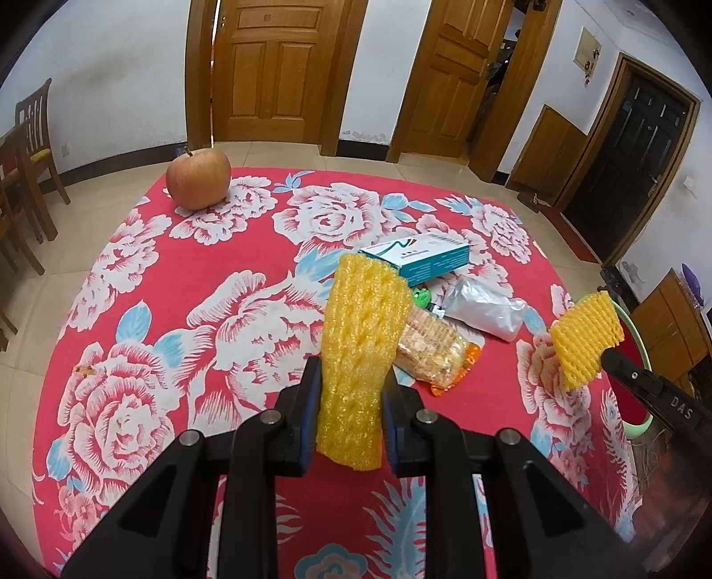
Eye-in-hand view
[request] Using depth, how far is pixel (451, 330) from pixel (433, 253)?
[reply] 6.2 cm
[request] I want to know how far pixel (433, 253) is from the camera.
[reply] 20.6 cm
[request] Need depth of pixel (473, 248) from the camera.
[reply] 29.1 cm
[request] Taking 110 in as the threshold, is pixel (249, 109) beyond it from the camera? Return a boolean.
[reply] false
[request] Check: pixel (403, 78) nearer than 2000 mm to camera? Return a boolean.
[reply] true
